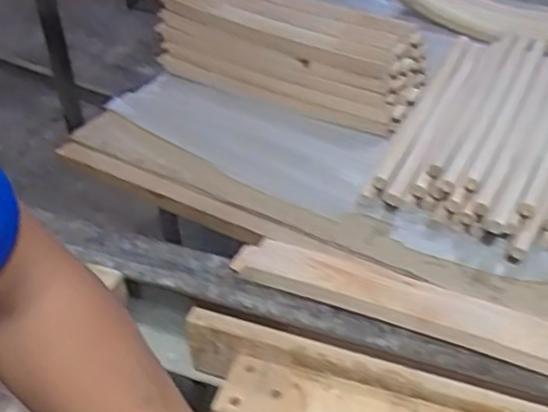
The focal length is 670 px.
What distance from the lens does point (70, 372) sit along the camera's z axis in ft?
1.328

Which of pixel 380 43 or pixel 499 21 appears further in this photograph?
pixel 499 21

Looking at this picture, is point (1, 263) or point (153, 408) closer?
point (1, 263)

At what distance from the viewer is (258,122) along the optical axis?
97.0 cm

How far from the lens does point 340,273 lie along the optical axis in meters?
0.640

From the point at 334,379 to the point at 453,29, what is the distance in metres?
0.781

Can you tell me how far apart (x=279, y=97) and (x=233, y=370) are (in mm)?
474

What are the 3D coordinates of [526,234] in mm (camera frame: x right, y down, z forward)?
(295, 34, 765)

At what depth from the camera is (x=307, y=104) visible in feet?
3.219

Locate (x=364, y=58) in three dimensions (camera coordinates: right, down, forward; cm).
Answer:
(12.4, -20.2, 90.6)

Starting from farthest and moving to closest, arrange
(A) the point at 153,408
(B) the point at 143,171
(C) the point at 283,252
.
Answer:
(B) the point at 143,171, (C) the point at 283,252, (A) the point at 153,408

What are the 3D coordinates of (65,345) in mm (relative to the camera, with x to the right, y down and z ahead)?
(-122, 82, 401)

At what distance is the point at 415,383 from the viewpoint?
61.0 centimetres

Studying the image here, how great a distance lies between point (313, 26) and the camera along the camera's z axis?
99.2 cm

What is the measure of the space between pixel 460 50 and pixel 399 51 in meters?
0.263

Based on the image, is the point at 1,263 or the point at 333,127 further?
the point at 333,127

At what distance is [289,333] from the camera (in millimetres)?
647

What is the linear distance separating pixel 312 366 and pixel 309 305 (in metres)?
0.058

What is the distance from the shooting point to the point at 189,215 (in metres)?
0.861

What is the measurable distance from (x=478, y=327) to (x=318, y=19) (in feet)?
1.925

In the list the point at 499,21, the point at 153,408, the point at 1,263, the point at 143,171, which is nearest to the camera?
the point at 1,263

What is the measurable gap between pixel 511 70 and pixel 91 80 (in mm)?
2008

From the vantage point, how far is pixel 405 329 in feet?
2.010
